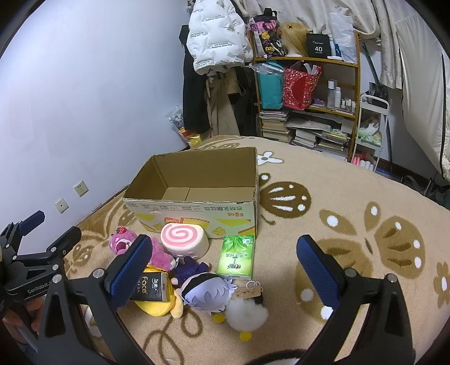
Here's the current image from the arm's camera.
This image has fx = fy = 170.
The physical width of the green tissue pack comes out to 0.053 m.
Measured point to point, the green tissue pack located at (236,257) and the grey-haired doll located at (208,293) are 0.076 m apart.
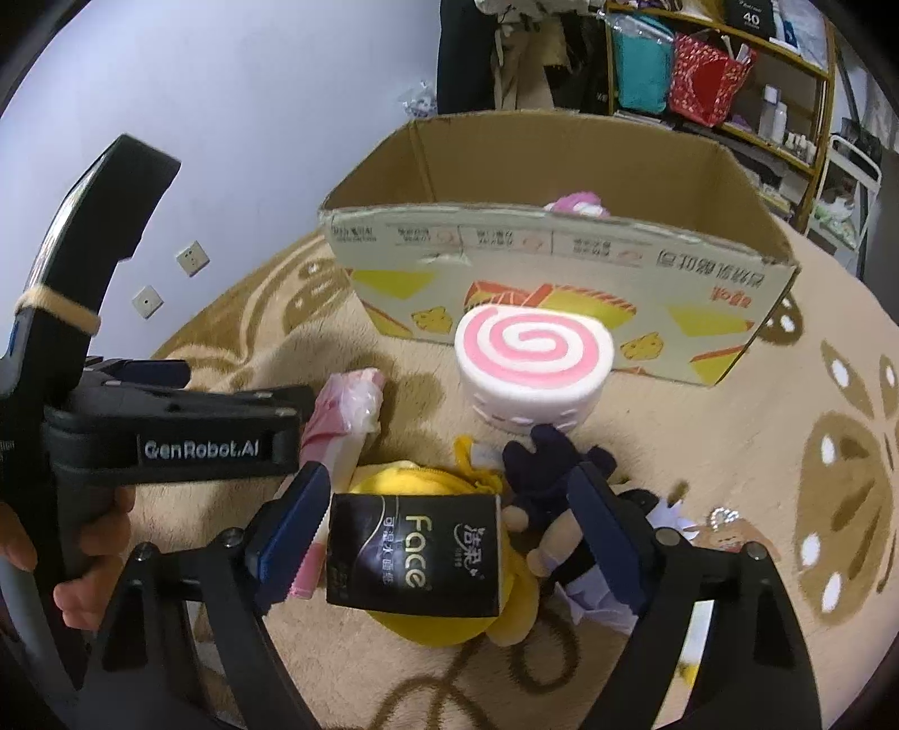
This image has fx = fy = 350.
Measured point to point, the cardboard box located at (562,264) and the pink spiral roll cushion located at (531,359) are 0.046 m apart.
